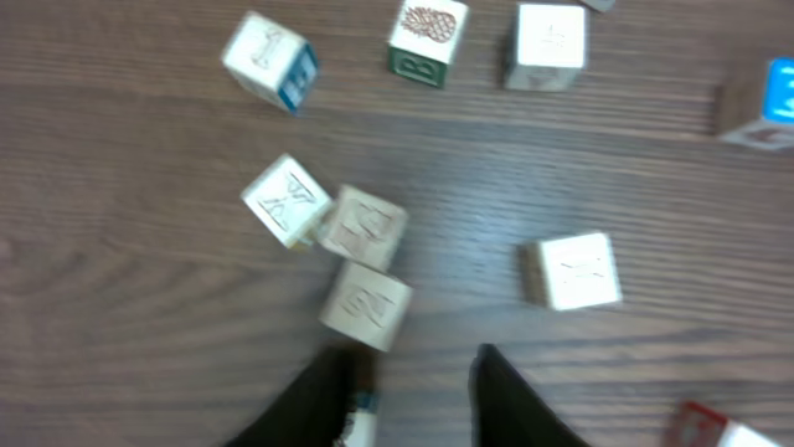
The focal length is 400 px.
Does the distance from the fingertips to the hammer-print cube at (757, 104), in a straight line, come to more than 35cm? No.
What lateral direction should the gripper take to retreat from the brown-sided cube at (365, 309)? Right.
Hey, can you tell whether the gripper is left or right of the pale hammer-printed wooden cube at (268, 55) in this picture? Right.
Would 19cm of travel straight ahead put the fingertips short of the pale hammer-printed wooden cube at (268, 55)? No.
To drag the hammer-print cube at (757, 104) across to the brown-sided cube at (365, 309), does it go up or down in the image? Down.
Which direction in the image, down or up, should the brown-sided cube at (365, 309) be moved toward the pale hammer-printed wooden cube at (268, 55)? Up.
